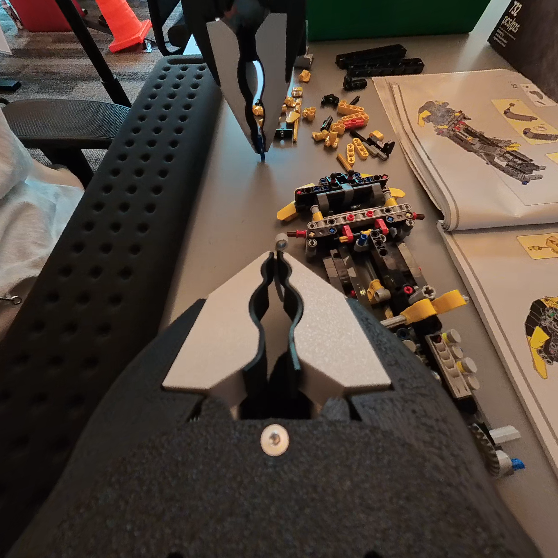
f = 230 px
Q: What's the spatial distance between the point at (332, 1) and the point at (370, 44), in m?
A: Somewhere around 0.082 metres.
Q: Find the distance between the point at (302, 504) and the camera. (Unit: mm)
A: About 41 millimetres.
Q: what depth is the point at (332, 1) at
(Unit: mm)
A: About 334 millimetres from the camera.
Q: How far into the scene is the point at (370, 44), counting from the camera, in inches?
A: About 14.6 inches from the camera.
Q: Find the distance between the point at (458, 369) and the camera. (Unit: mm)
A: I'd say 122 millimetres.
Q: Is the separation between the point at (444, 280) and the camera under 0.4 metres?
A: yes
